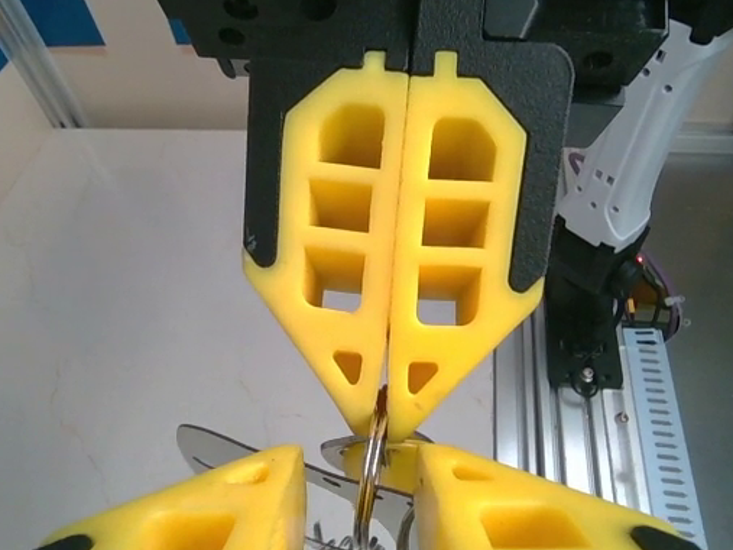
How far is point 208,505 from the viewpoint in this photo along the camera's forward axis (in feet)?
0.237

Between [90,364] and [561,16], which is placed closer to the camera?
[561,16]

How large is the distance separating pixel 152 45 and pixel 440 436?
66.5 centimetres

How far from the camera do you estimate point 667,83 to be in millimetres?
389

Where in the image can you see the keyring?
[375,453]

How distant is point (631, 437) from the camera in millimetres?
543

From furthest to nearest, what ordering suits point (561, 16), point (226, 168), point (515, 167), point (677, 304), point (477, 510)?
1. point (226, 168)
2. point (677, 304)
3. point (561, 16)
4. point (515, 167)
5. point (477, 510)

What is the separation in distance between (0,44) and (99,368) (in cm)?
51.6

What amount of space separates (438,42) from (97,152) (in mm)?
899

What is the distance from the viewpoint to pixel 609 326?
1.957ft

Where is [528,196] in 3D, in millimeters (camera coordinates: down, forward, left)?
(-13, 93, -26)

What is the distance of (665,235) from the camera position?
0.682 m

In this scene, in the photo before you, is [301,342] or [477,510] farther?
[301,342]

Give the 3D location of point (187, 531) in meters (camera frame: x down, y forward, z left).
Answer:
(0.033, 0.073, 0.023)

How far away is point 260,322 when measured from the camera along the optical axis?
653mm

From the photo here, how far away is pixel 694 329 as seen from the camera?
0.605 metres

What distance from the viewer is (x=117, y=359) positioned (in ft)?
2.095

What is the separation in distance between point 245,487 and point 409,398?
0.033 m
